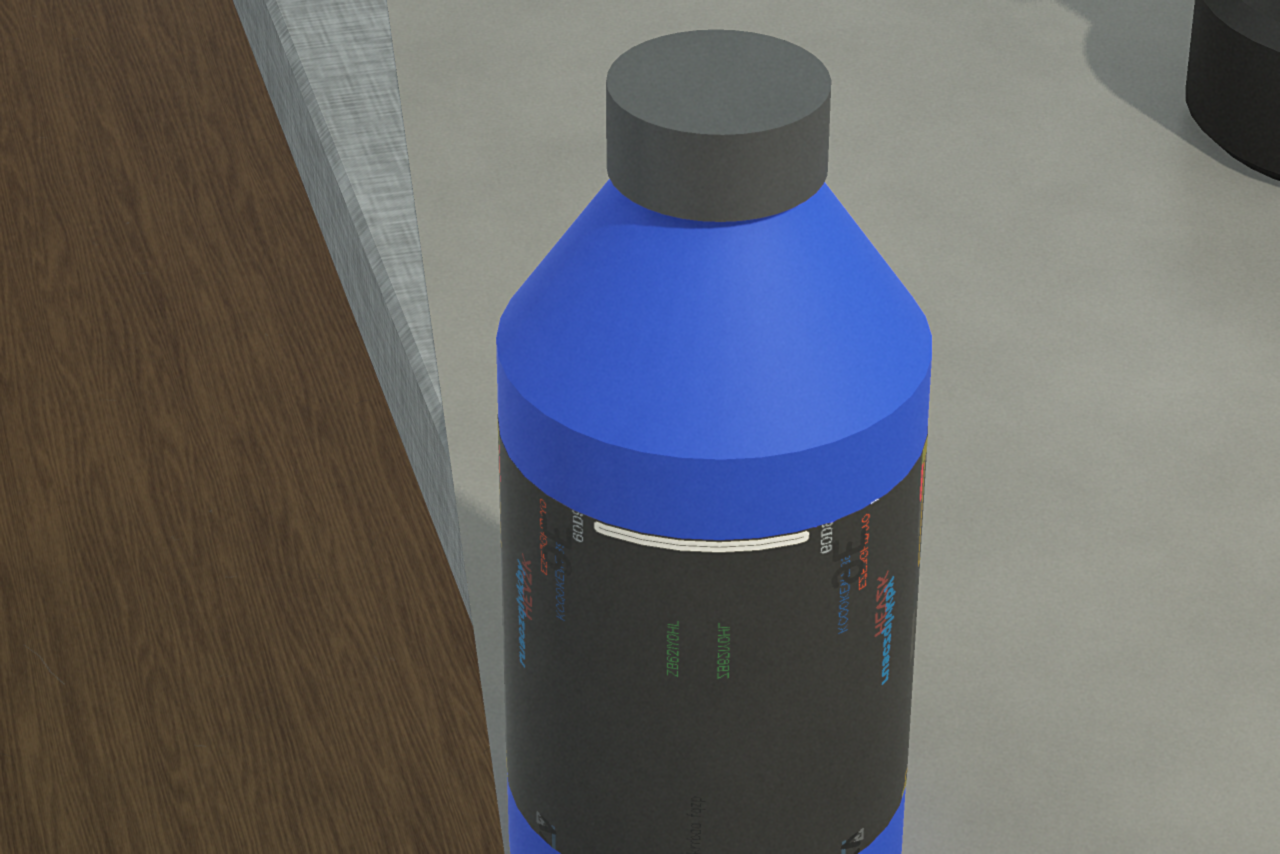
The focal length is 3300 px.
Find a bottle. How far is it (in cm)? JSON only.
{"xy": [711, 483], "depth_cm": 43.8}
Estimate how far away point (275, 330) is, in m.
2.38
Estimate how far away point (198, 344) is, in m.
2.37
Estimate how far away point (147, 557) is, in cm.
215.1
